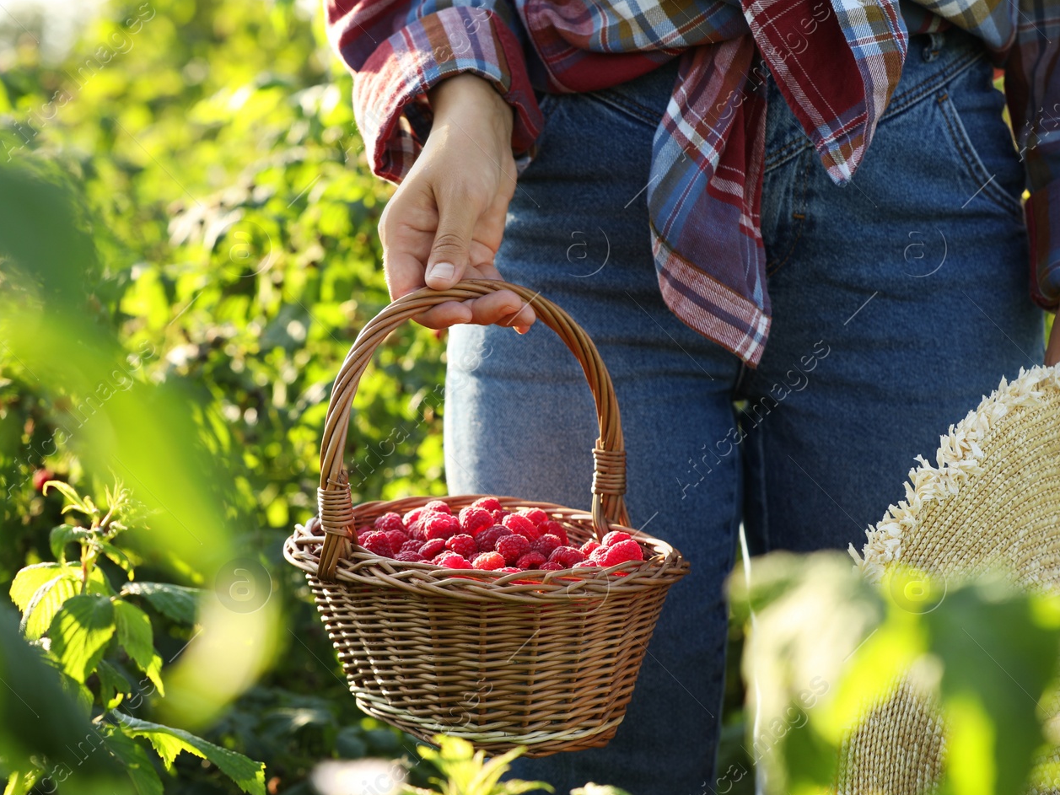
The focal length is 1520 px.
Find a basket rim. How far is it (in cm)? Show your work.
Position in the image: (490, 579)
Opposite edges: (283, 550), (688, 571)
Span in pixels = √((688 − 283)² + (571 − 550)²) = 406 px
Physical span ≈ 20.6 cm
Depth = focal length × physical span ÷ span in pixels = 1520 × 20.6 ÷ 406 = 77.1 cm
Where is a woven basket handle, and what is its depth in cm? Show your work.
Position in the image: (402, 314)
Opposite edges: (324, 433), (612, 388)
Span in pixels = √((612 − 324)² + (433 − 388)²) = 291 px
Physical span ≈ 15.6 cm
Depth = focal length × physical span ÷ span in pixels = 1520 × 15.6 ÷ 291 = 81.5 cm
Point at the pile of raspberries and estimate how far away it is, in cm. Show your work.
Position in the image: (492, 540)
Opposite edges: (360, 532), (643, 554)
Span in pixels = √((643 − 360)² + (554 − 532)²) = 284 px
Physical span ≈ 15.6 cm
Depth = focal length × physical span ÷ span in pixels = 1520 × 15.6 ÷ 284 = 83.5 cm
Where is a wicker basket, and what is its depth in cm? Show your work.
Position in the image: (484, 617)
Opposite edges: (363, 330), (561, 750)
Span in pixels = √((561 − 363)² + (750 − 330)²) = 464 px
Physical span ≈ 24.3 cm
Depth = focal length × physical span ÷ span in pixels = 1520 × 24.3 ÷ 464 = 79.6 cm
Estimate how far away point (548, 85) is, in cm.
86.6
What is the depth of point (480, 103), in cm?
82.2
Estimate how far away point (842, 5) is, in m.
0.783
